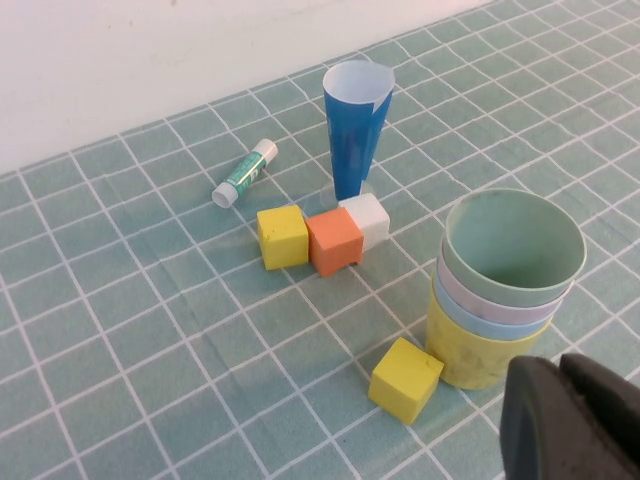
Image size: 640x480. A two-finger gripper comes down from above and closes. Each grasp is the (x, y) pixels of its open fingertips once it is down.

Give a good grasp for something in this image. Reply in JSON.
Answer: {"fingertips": [[422, 248], [561, 329]]}

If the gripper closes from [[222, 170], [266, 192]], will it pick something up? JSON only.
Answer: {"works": true}

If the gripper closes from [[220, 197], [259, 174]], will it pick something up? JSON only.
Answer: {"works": false, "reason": "too_narrow"}

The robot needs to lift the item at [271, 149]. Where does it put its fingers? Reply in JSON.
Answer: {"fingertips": [[230, 169], [268, 183]]}

